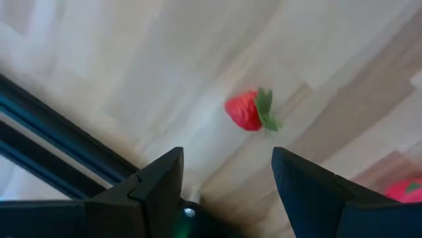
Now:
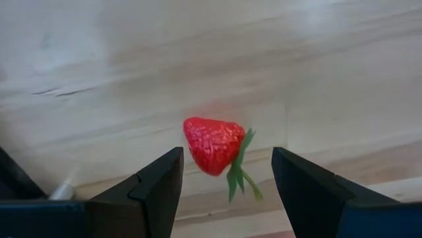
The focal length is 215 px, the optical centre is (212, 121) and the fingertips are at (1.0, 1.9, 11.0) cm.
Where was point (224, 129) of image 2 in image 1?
[244, 99]
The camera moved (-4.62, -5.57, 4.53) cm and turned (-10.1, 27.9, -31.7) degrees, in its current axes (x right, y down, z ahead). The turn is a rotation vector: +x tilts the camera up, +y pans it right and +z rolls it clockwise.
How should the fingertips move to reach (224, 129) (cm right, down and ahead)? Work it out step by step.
Same point in image 1: (244, 99)
Lens distortion: small
Without the rotation = (244, 99) rotated by (10.1, -27.9, 31.7) degrees = (160, 51)
Parallax in y = 51 − 129 = -78 px
Pixels from centre = 51 − 121 = -70 px
Depth = (focal length × move down − pixels from centre × move ahead) / parallax = (215 × (-5.57) − (-70) × 4.53) / (-78) = (-1197.55 − (-317.1)) / (-78) = -880.45 / (-78) = 11.3 cm
Right of the camera = (x − centre x) × depth / focal length = (224 − 212) × 11.3 / 215 = 0.6 cm
Down from the camera = (y − centre y) × depth / focal length = (129 − 121) × 11.3 / 215 = 0.4 cm
Offset = (right, down, depth) − fingertips = (0.6, 0.4, 11.3) − (1.0, 1.9, 11.0) = (-0.4, -1.5, 0.3) cm
Would the fingertips close on that exact spot? maybe
